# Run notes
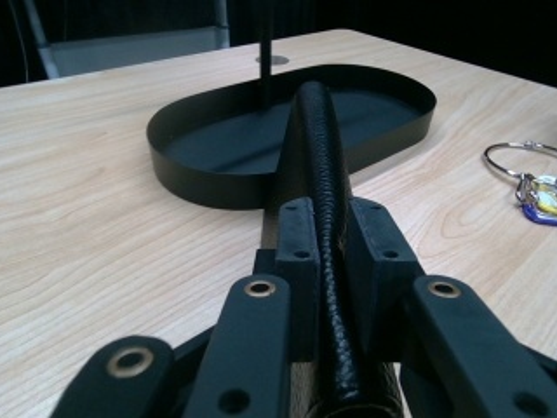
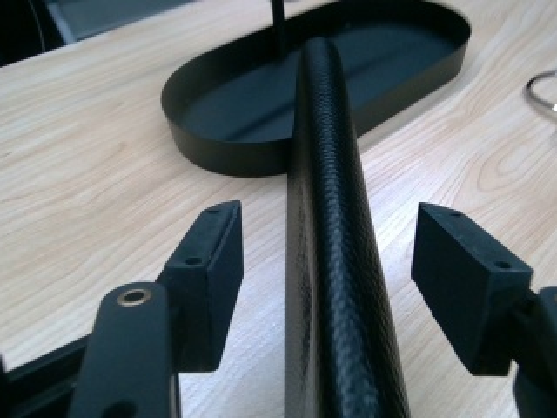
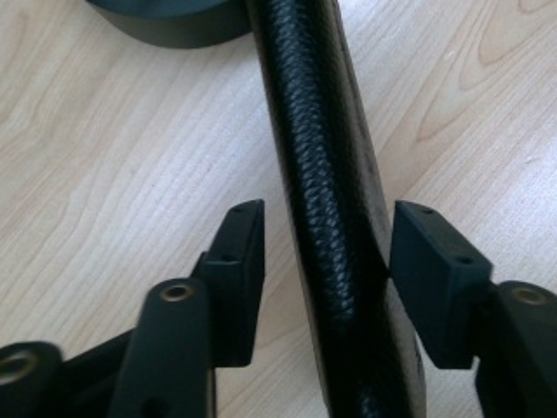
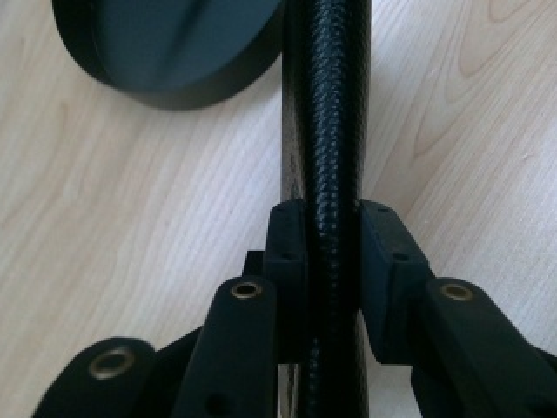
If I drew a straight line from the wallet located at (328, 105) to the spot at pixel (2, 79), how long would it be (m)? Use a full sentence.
The real-world distance between the wallet located at (328, 105) and the spot at pixel (2, 79) is approximately 0.29 m.

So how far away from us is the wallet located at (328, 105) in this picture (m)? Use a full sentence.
Measured from the camera, the wallet located at (328, 105) is 0.10 m away.

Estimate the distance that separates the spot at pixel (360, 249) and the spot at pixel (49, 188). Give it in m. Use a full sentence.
The estimated distance from the spot at pixel (49, 188) to the spot at pixel (360, 249) is 0.24 m.

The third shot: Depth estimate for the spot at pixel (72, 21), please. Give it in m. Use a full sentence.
From the lens, the spot at pixel (72, 21) is about 0.22 m away.

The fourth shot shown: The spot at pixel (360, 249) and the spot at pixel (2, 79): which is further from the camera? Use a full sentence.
Comparing the spot at pixel (360, 249) with the spot at pixel (2, 79), the object at greater depth is the spot at pixel (2, 79).

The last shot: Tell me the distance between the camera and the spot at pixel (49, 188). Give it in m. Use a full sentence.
The depth at the spot at pixel (49, 188) is 0.26 m.

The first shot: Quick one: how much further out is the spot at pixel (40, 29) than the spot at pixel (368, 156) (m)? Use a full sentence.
Along the viewing axis, the spot at pixel (40, 29) lies beyond the spot at pixel (368, 156) by 1.07 m.

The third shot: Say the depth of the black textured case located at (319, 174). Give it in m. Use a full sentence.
The camera is separated from the black textured case located at (319, 174) by 0.09 m.

